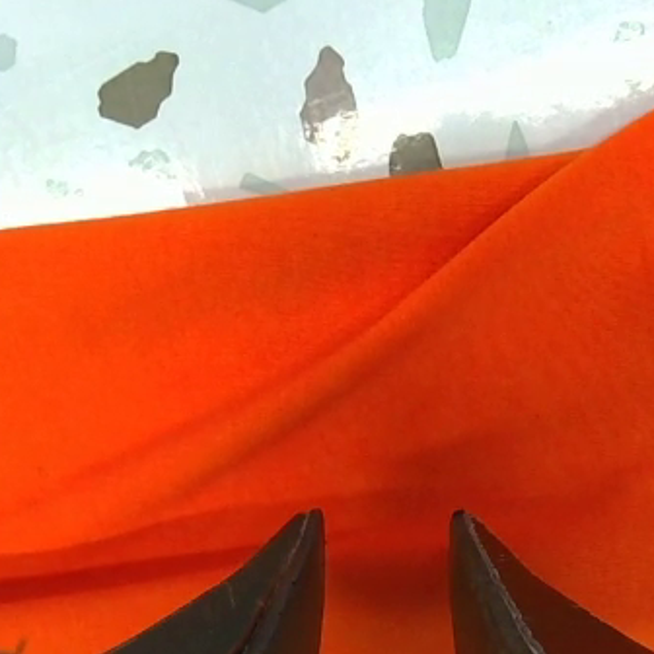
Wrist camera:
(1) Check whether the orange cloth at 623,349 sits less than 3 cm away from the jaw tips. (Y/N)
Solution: N
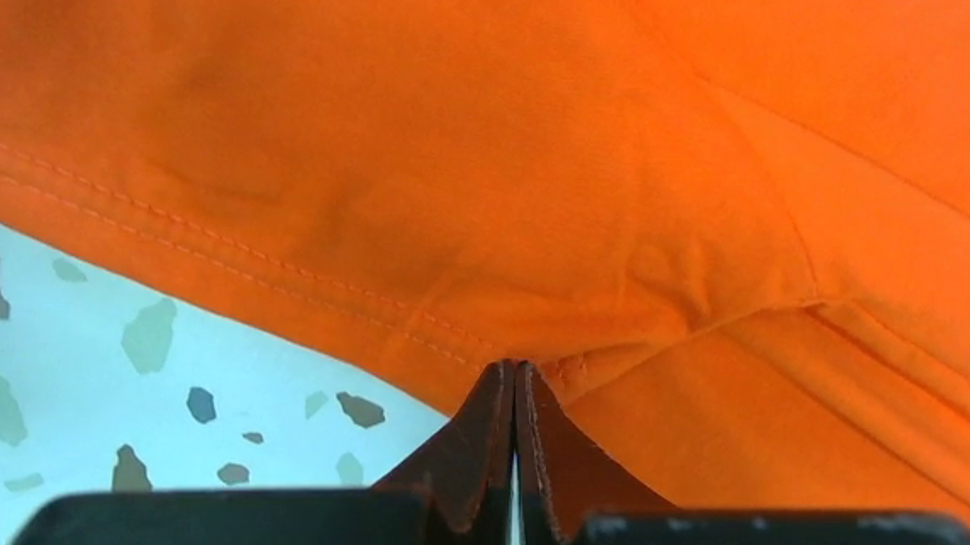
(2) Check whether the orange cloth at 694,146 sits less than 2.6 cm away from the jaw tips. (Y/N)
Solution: N
